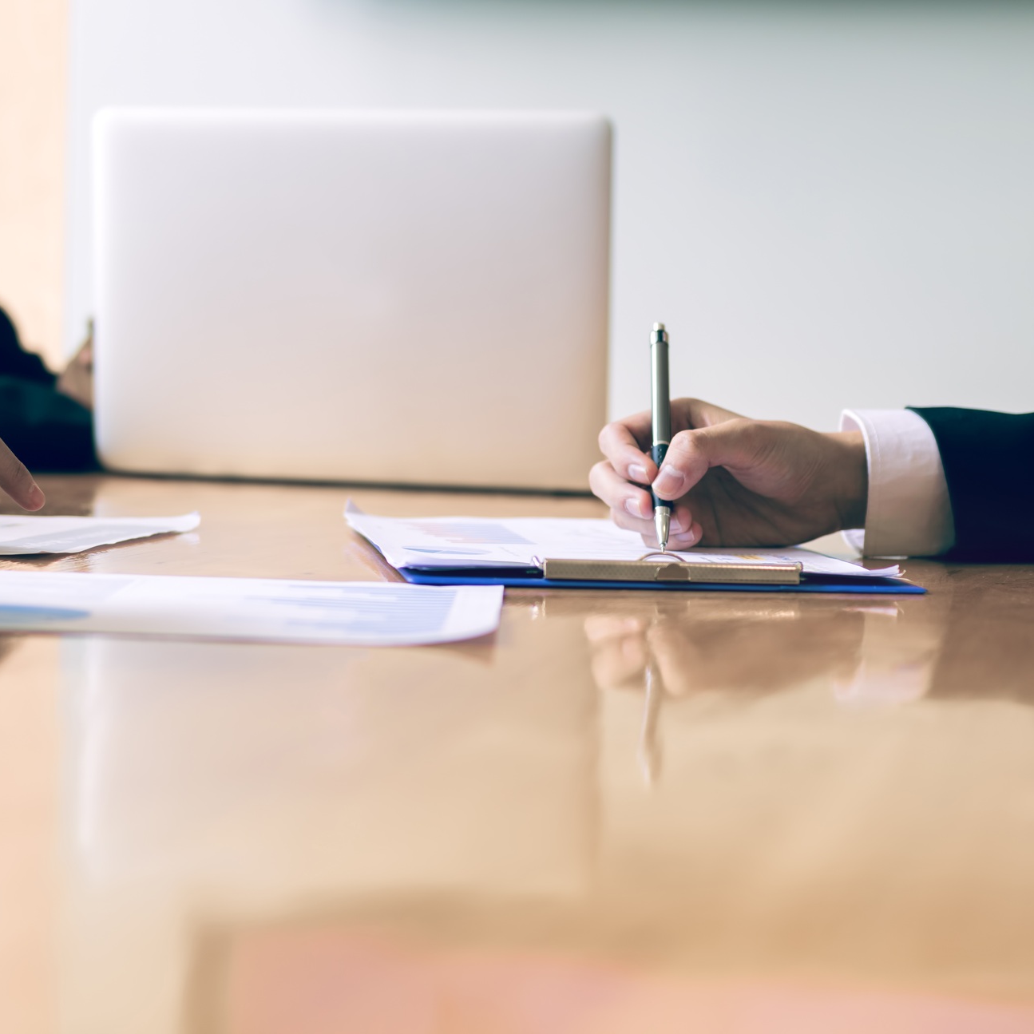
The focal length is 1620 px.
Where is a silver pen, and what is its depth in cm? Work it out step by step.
Pixel: (660, 423)
Opposite edges: (659, 324), (662, 551)
Span in the image = √((662 − 659)² + (551 − 324)²) = 227 px
Actual span ≈ 11.5 cm
Distance = focal length × actual span ÷ span in the image = 1620 × 11.5 ÷ 227 = 82.1 cm
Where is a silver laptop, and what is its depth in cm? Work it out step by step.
Pixel: (354, 295)
Opposite edges: (95, 291), (608, 300)
Span in the image = √((608 − 95)² + (300 − 291)²) = 513 px
Actual span ≈ 36.5 cm
Distance = focal length × actual span ÷ span in the image = 1620 × 36.5 ÷ 513 = 115.3 cm
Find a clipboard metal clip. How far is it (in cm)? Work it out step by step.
Pixel: (671, 570)
Opposite edges: (544, 570), (802, 573)
Span in the image = √((802 − 544)² + (573 − 570)²) = 258 px
Actual span ≈ 10.9 cm
Distance = focal length × actual span ÷ span in the image = 1620 × 10.9 ÷ 258 = 68.4 cm
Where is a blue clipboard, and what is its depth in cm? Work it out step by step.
Pixel: (542, 583)
Opposite edges: (394, 568), (921, 588)
Span in the image = √((921 − 394)² + (588 − 568)²) = 527 px
Actual span ≈ 22.3 cm
Distance = focal length × actual span ÷ span in the image = 1620 × 22.3 ÷ 527 = 68.6 cm
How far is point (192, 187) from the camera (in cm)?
115.1
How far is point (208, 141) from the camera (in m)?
1.145
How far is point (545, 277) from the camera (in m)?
1.147
